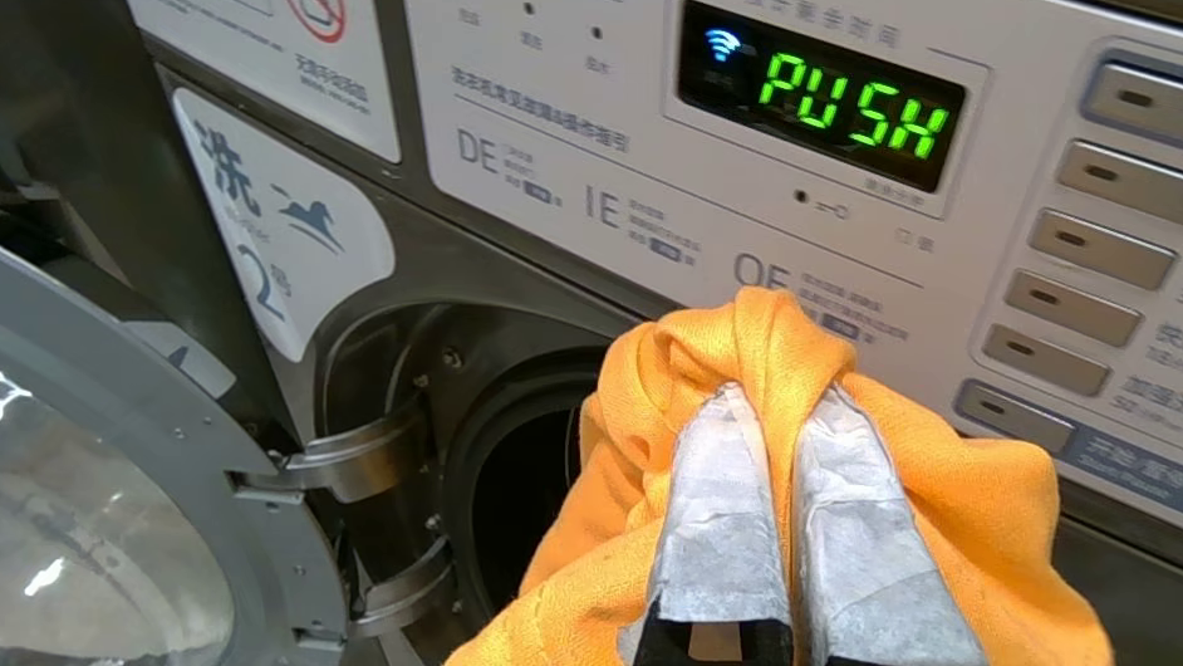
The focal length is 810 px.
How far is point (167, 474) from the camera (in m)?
0.447
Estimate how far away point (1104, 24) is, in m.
0.146
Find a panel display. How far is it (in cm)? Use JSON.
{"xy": [854, 102], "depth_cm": 17.9}
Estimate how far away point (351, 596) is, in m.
0.544
